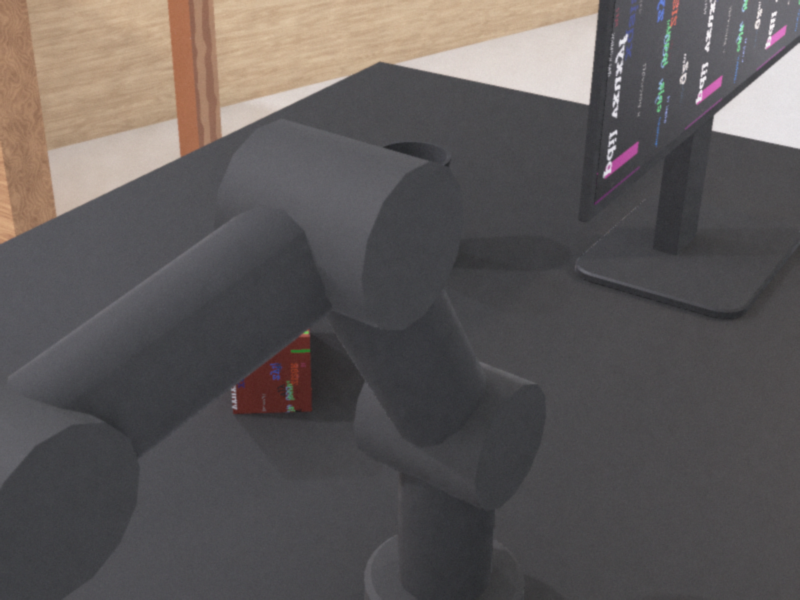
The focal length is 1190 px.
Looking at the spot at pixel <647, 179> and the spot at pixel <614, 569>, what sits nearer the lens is the spot at pixel <614, 569>.
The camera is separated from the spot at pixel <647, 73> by 92.5 cm.
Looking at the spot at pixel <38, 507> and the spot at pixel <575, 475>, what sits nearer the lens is the spot at pixel <38, 507>.
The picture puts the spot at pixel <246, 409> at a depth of 93.6 cm.
